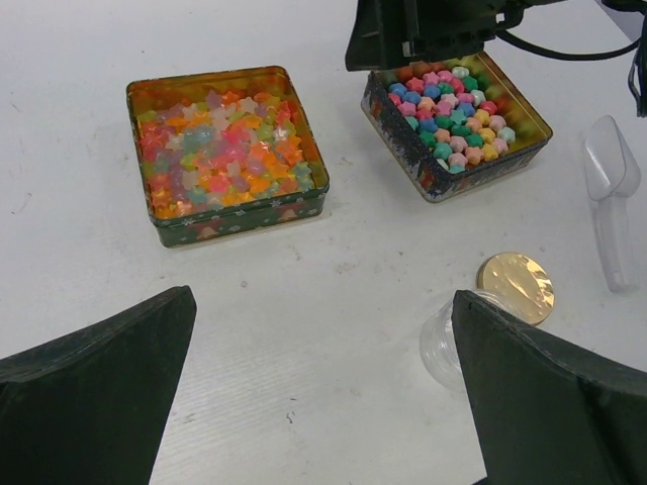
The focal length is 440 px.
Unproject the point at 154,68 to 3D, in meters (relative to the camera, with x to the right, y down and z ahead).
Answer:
(-0.203, -0.209, 0.532)

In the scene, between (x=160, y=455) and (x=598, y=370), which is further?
(x=160, y=455)

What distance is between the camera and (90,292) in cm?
39.9

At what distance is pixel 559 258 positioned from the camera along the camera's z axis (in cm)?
49.1

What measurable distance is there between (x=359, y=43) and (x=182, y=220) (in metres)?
0.21

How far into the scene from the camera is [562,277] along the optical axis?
0.48 m

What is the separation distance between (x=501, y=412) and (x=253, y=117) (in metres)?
0.45

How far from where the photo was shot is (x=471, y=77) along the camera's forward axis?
1.925 ft

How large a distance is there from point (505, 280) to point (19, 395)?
0.46 metres

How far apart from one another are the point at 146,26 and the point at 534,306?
0.57 metres

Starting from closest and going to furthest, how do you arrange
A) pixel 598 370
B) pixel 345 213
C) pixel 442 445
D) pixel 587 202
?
pixel 598 370 < pixel 442 445 < pixel 345 213 < pixel 587 202

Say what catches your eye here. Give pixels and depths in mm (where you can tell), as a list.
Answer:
- small clear round jar (438,345)
- clear plastic scoop (609,201)
- flat gold lid (516,286): 454 mm

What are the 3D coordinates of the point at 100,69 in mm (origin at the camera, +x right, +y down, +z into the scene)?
(-260, -203, 519)

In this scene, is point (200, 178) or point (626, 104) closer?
point (200, 178)

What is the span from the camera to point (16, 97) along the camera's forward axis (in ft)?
1.59

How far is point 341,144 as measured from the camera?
521mm

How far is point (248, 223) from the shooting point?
0.43 m

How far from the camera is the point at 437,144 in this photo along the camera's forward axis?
524mm
